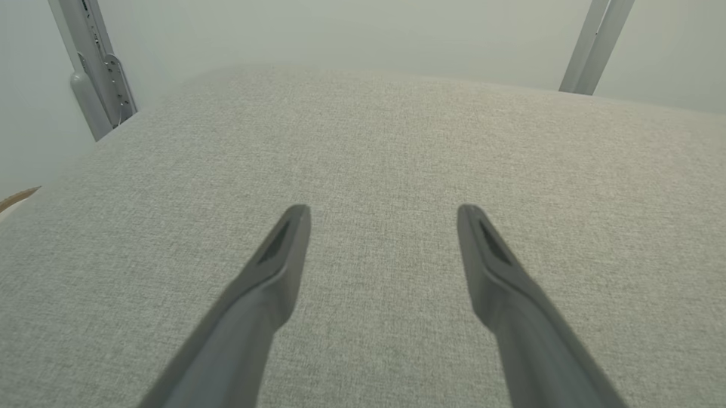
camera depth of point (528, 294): 0.07 m
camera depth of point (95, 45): 0.76 m
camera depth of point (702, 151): 0.33 m
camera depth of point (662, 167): 0.30 m
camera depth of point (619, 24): 0.65 m
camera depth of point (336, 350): 0.18 m
